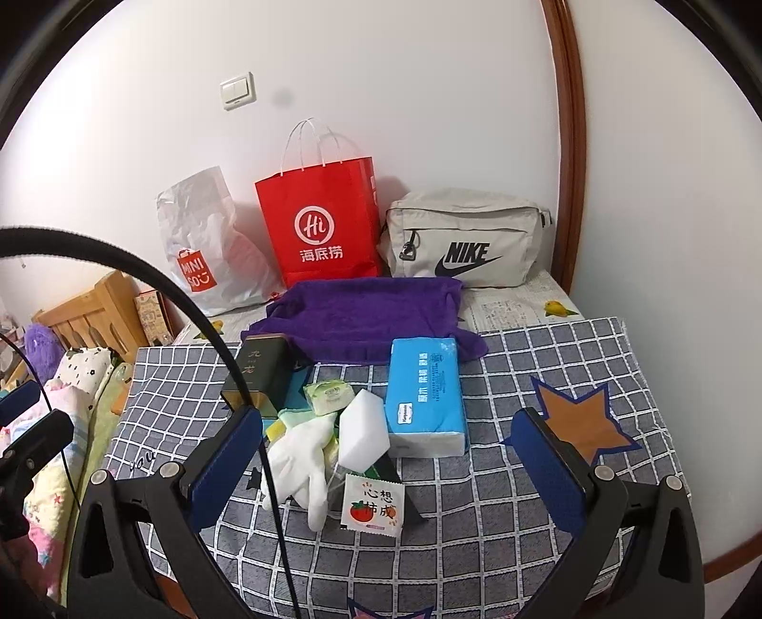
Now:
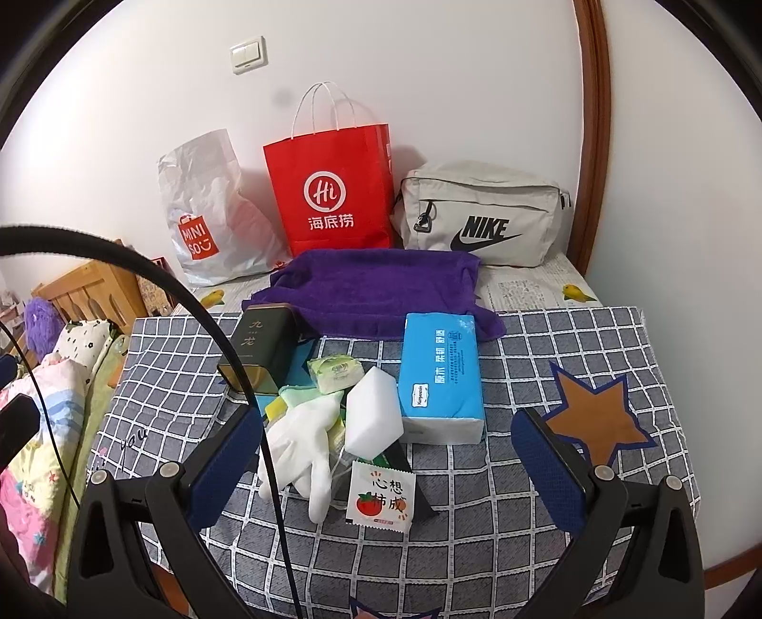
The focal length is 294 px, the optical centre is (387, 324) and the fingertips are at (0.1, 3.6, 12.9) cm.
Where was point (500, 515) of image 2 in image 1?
[484, 519]
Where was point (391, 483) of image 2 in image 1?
[382, 493]
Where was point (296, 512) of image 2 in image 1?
[297, 522]
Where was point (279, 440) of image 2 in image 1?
[279, 457]
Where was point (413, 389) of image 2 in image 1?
[398, 408]
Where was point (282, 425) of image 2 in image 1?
[281, 444]
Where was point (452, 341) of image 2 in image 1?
[434, 363]
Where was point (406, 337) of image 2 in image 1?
[392, 361]
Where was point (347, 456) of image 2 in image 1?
[341, 470]
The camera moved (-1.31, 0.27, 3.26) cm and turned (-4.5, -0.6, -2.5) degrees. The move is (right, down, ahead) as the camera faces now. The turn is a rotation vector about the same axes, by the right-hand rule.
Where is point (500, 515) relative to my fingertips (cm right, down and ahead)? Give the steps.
Match in image 1: (484, 519)
Lens distortion: too large to triangulate
Depth by eye ≈ 21.3 cm
Right of the camera ≈ 10.4 cm
Down from the camera ≈ 17.5 cm
From the fingertips = (right, down, depth) - fingertips = (10.4, 17.5, 21.3) - (0.1, 3.6, 12.9) = (10.3, 13.9, 8.4) cm
Would the fingertips close on that exact spot? no
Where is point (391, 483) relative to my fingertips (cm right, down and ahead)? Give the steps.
Match in image 1: (382, 493)
Lens distortion: too large to triangulate
Depth by eye ≈ 23.8 cm
Right of the camera ≈ 0.4 cm
Down from the camera ≈ 14.4 cm
From the fingertips = (right, down, depth) - fingertips = (0.4, 14.4, 23.8) - (0.1, 3.6, 12.9) = (0.3, 10.8, 10.9) cm
Would the fingertips close on that exact spot? no
